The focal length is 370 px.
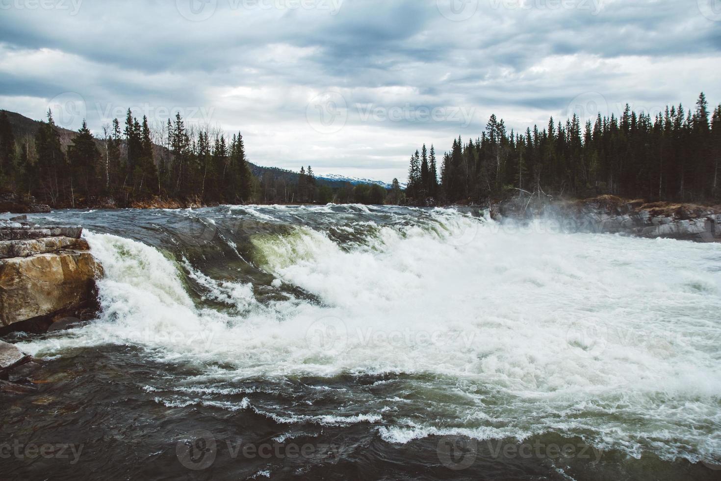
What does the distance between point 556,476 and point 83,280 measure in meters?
9.71

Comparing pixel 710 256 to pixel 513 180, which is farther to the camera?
pixel 513 180

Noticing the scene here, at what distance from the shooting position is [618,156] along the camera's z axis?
58312 millimetres

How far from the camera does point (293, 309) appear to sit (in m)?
10.2

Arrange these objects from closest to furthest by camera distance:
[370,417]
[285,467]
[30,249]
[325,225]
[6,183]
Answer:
[285,467]
[370,417]
[30,249]
[325,225]
[6,183]

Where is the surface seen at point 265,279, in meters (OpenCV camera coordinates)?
(-2.99, 1.21, 11.65)

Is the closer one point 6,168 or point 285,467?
point 285,467

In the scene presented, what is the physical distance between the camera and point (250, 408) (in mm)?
5223

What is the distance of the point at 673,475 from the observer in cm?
398

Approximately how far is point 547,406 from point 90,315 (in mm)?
9242

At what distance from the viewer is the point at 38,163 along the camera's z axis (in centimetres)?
4703

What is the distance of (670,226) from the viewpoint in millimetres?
35219

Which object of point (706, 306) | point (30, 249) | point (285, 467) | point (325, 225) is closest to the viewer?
point (285, 467)

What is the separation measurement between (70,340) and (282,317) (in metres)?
4.35

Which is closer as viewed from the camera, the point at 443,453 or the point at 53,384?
the point at 443,453

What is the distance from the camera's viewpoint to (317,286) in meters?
11.8

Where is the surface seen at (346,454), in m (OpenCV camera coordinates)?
(-0.16, 2.50, 4.31)

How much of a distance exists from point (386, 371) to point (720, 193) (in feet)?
171

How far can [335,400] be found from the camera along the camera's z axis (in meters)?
5.58

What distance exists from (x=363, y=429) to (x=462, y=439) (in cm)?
126

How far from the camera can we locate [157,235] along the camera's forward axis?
39.8ft

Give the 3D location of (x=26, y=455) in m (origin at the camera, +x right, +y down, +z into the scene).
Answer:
(-3.68, 2.37, 4.07)

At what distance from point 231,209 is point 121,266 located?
13.2 m
